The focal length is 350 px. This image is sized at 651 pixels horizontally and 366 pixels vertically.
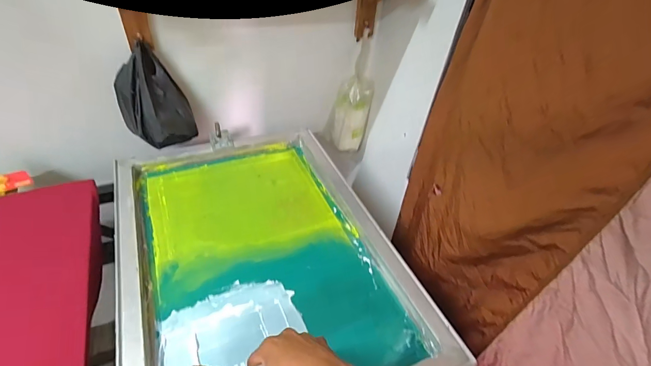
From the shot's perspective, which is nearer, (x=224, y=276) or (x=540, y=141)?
(x=540, y=141)

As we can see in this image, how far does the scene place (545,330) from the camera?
0.511 meters

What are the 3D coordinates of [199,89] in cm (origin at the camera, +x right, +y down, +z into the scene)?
(-31.1, -23.2, 87.3)

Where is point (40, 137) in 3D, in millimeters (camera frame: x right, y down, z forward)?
(-1084, -172, 1340)

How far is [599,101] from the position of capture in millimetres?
393

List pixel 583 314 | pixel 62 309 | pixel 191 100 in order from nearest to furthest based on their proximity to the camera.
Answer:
1. pixel 583 314
2. pixel 62 309
3. pixel 191 100

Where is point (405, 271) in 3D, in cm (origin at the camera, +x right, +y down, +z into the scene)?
(14.2, 15.6, 62.5)

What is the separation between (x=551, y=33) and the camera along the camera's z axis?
419 mm

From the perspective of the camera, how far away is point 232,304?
578 millimetres

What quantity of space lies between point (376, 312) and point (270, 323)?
175mm

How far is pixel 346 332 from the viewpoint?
0.564 metres

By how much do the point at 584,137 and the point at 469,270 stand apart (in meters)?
0.328

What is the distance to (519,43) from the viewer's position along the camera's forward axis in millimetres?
461

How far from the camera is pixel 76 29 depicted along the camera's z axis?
1.337m

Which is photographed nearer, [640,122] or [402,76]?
[640,122]

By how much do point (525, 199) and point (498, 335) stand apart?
0.859 ft

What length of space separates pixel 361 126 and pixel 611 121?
0.747m

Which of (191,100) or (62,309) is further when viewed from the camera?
(191,100)

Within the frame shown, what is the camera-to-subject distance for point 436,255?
0.714 meters

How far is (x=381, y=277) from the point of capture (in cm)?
63.2

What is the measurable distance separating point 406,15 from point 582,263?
709 mm

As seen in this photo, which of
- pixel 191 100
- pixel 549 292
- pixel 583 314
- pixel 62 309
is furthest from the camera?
pixel 191 100

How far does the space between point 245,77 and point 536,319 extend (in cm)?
79.8
